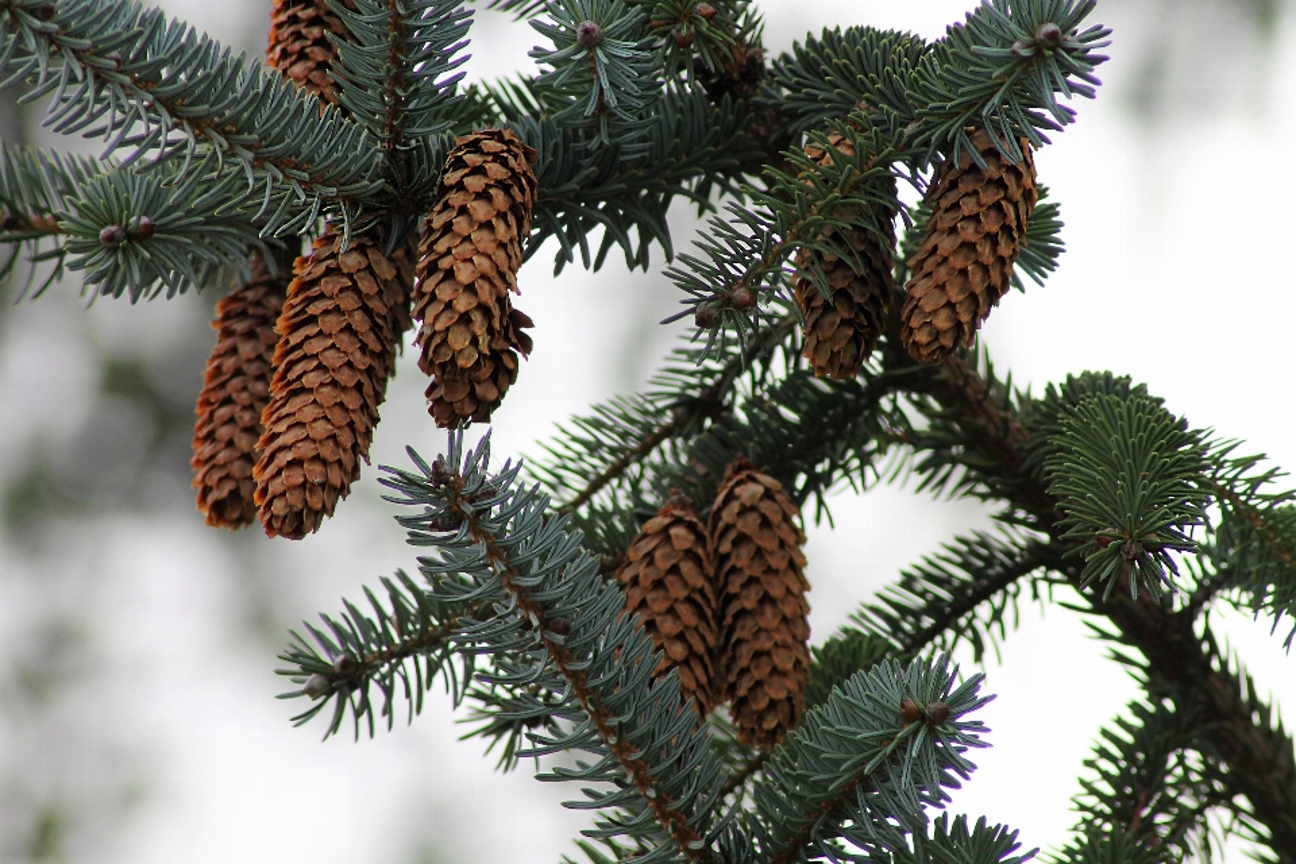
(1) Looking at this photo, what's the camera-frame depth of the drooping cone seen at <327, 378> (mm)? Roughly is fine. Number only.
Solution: 431
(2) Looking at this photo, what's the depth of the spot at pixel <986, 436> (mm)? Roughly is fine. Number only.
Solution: 556
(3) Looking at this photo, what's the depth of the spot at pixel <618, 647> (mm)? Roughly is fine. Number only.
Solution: 429
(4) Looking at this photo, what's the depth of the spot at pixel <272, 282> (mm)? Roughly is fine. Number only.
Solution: 514
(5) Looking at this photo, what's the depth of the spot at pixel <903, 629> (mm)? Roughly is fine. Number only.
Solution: 579
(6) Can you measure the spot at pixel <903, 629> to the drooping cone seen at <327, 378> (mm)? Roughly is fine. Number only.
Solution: 244
